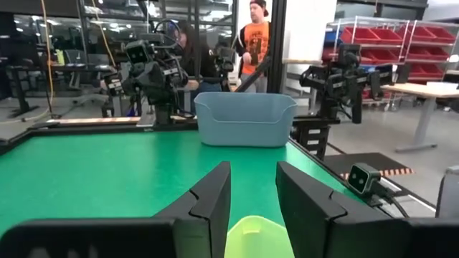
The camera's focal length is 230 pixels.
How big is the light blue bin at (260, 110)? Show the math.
Actual span ≈ 24.2 cm
Opposite edges: (198, 118), (292, 120)
Span in the image = sqrt((292 - 198)^2 + (120 - 118)^2) = 94 px
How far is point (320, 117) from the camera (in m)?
0.88
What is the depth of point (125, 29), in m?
4.25
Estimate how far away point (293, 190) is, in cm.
8.2
